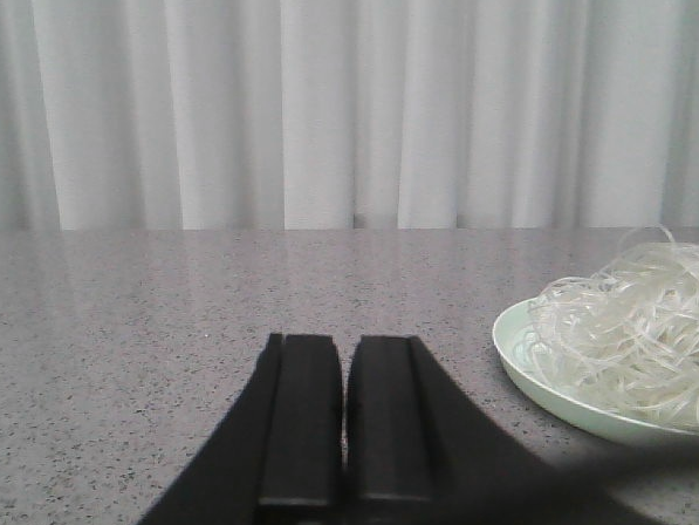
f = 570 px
Find the depth of the surface at 317,367. It's about 10.2 centimeters away.
Tell which is farther away: the surface at 173,462 or the surface at 562,503. the surface at 173,462
Looking at this photo, what's the depth of the surface at 114,478? 26.6 centimeters.
Is the surface at 88,499 in excess of 60 centimeters from the lens? no
Could you check if the surface at 285,314 is closer to the camera than 30 centimeters? no
Let me know the depth of the surface at 323,232. Estimated at 70.7 centimeters.
Measure how far the surface at 173,462 and the surface at 317,367 are from each other. Roughly 20.5 centimeters in a straight line.
How far apart are the surface at 88,499 and the surface at 562,503 in real space, point to point? About 24.2 centimeters apart.
